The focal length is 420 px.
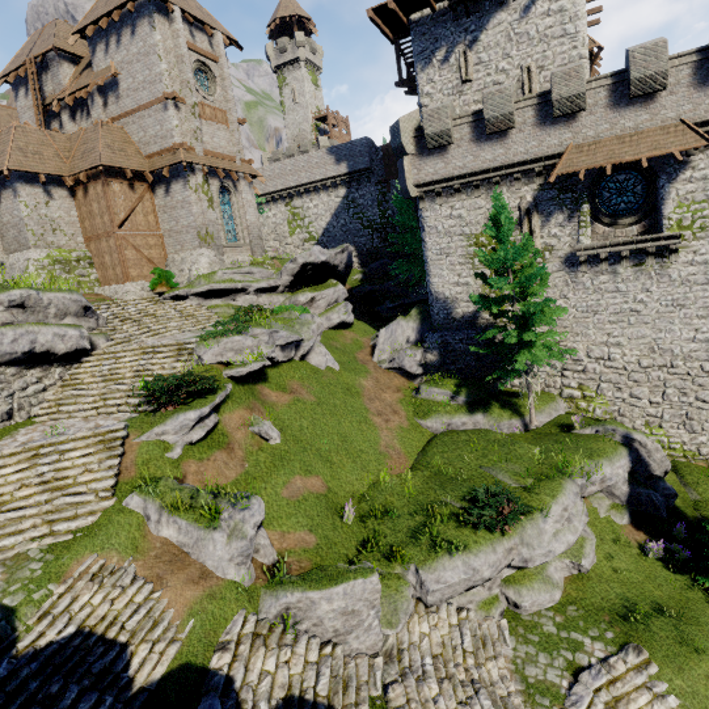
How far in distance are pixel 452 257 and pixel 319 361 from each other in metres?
9.14

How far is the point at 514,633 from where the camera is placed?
13063 mm

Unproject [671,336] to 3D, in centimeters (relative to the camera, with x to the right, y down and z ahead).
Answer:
(1479, -87, 1874)

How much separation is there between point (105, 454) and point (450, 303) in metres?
17.2

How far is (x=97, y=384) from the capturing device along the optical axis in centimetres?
1670

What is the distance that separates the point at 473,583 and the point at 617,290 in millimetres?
14822

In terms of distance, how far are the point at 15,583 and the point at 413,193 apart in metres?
21.2

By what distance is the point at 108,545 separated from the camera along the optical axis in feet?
36.0

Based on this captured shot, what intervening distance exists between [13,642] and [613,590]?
15.9 m

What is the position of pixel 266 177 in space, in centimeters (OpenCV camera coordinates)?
(-860, -1757, 4106)

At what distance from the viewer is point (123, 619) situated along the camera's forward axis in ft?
32.4

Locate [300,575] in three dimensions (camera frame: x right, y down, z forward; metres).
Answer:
(-1.43, 6.03, 11.95)

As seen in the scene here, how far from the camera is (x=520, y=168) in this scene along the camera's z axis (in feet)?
64.0

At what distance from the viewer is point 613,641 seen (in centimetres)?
1227

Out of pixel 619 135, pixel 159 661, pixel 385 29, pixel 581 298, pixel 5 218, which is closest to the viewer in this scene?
pixel 159 661

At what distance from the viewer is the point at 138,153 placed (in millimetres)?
25978

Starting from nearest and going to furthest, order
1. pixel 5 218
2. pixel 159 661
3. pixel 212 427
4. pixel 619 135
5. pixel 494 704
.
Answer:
pixel 159 661, pixel 494 704, pixel 212 427, pixel 619 135, pixel 5 218

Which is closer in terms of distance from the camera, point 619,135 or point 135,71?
point 619,135

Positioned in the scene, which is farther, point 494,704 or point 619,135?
point 619,135

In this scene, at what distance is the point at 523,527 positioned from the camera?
45.9ft

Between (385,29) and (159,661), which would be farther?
(385,29)

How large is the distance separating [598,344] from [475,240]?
26.5 feet

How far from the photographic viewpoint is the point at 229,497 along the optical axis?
39.1ft
